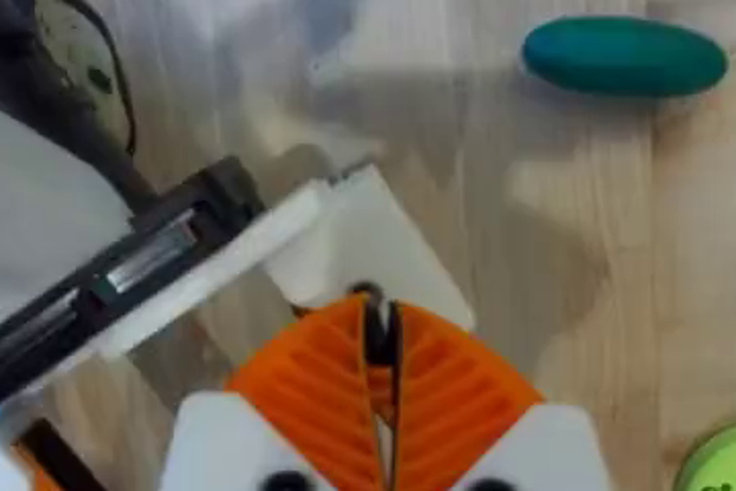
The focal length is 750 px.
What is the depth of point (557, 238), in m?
0.38
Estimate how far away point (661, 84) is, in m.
0.33
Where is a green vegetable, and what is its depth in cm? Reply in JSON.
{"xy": [626, 54], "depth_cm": 32.4}
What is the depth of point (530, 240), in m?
0.38
